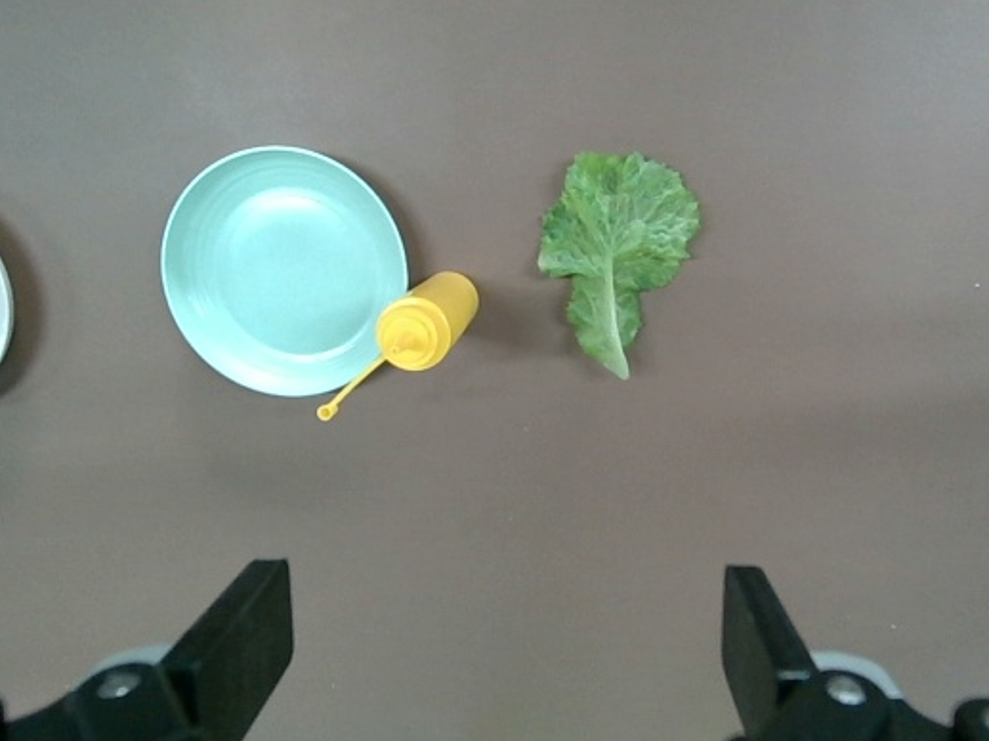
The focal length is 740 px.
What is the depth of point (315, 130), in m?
0.585
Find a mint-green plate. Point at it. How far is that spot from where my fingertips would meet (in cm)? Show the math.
Where the fingertips would meet: pixel (513, 581), depth: about 16.4 cm
Mint-green plate: pixel (283, 251), depth: about 59.8 cm
Forward = object depth - fingertip depth = 59.8 - 16.4 = 43.4 cm
Right of the fingertips: about -21.5 cm
Down from the fingertips: about -11.0 cm
Distance = sqrt(forward^2 + right^2 + down^2) = sqrt(43.4^2 + (-21.5)^2 + (-11.0)^2) = 49.7 cm
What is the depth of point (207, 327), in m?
0.602
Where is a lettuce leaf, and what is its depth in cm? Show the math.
Pixel: (623, 222)
Edges: (572, 323), (653, 161)
Apparent size = sqrt((653 - 572)^2 + (323 - 161)^2) = 181 px
True size: about 14.1 cm
Depth = focal length * true size / apparent size = 740 * 14.1 / 181 = 57.6 cm
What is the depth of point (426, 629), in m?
0.664
